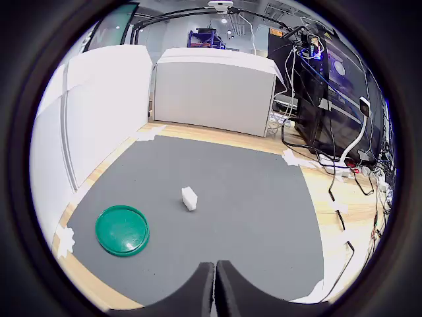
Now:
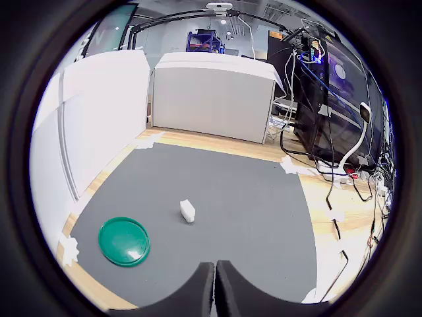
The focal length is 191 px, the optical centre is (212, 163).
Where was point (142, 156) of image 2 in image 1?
[143, 148]
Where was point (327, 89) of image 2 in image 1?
[327, 84]
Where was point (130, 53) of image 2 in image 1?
[133, 47]
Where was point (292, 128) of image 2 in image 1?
[293, 123]
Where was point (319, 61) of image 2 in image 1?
[319, 57]
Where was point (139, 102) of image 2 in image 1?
[141, 95]
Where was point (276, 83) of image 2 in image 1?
[277, 77]
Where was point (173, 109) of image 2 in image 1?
[174, 103]
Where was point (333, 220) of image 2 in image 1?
[337, 211]
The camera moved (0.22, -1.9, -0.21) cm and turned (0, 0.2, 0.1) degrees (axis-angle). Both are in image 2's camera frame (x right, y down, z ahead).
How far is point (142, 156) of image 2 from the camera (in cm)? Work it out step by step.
In image 1: (143, 148)
Lens distortion: too large to triangulate
Depth by eye ≈ 39.8 cm
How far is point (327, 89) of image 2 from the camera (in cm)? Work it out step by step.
In image 1: (327, 84)
Lens distortion: too large to triangulate
Depth by eye ≈ 35.5 cm
